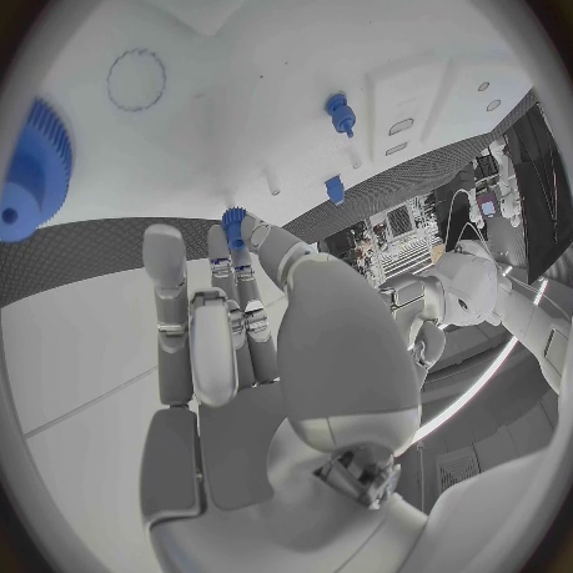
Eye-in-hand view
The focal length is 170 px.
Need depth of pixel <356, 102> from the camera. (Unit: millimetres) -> 81 millimetres.
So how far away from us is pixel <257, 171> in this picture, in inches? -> 5.1 inches.
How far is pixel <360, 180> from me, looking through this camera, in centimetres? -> 21.3 centimetres.
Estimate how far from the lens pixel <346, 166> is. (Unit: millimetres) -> 168 millimetres.
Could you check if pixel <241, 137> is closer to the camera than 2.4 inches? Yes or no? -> No.
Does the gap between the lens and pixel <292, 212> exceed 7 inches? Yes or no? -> Yes.
